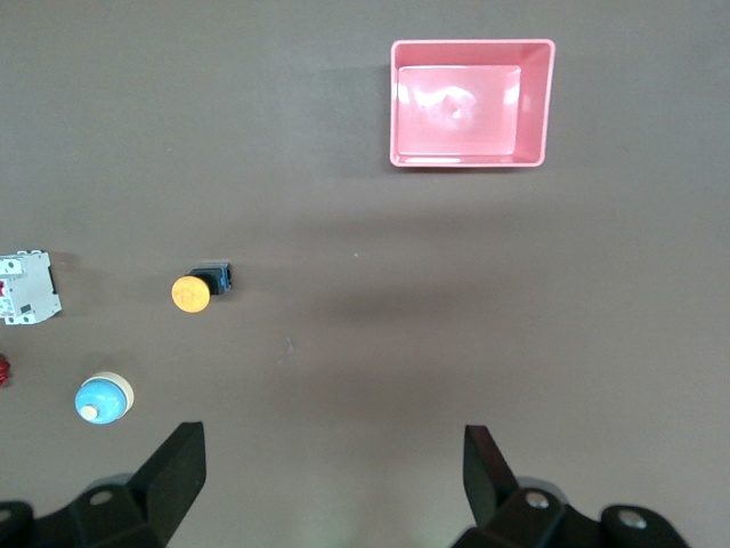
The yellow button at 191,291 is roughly 3.9 cm across.
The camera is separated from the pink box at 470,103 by 46.4 cm.
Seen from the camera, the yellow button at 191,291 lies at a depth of 44.8 cm.
